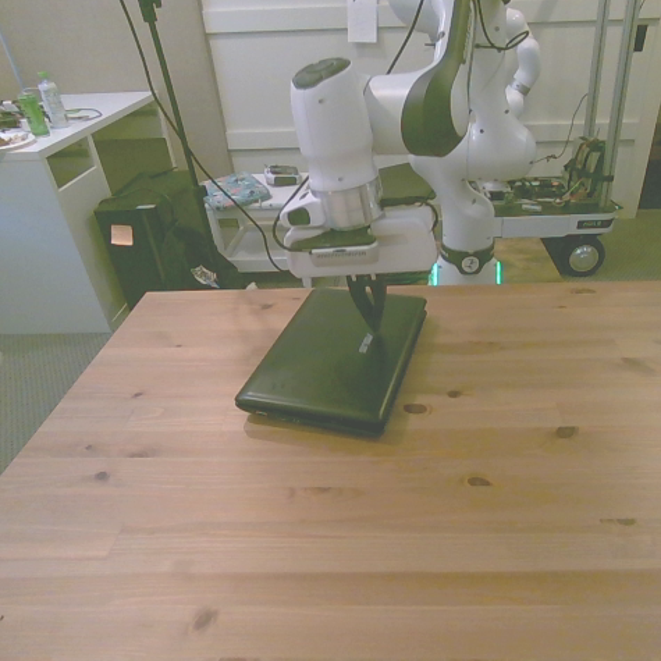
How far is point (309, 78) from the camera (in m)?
0.59
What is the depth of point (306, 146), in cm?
61.5
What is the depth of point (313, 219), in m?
0.67
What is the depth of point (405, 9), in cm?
73.6
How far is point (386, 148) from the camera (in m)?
0.67
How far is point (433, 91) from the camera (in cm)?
61.1
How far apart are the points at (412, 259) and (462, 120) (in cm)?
17.6
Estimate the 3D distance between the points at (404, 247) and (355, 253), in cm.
6.6
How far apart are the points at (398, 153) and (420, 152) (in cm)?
3.6
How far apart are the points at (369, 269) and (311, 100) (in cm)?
22.0
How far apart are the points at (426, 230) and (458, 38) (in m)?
0.23
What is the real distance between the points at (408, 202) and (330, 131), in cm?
12.8
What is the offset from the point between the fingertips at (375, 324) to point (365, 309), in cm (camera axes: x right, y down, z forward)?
-1.3, -2.1, -2.6
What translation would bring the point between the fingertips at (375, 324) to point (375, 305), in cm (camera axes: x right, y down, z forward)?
0.1, -2.7, -3.3
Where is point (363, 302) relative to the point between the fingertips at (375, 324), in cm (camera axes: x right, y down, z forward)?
-1.5, -3.1, -3.2
